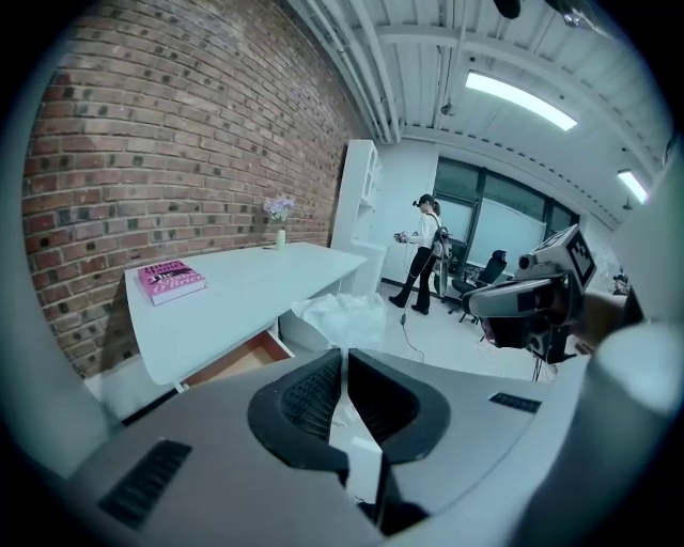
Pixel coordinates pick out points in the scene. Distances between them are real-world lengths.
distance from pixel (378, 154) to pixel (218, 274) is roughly 3.34 meters
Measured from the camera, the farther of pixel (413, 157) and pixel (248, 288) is pixel (413, 157).
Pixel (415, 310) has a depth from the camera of 2.23 meters.
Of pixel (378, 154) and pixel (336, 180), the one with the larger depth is pixel (378, 154).
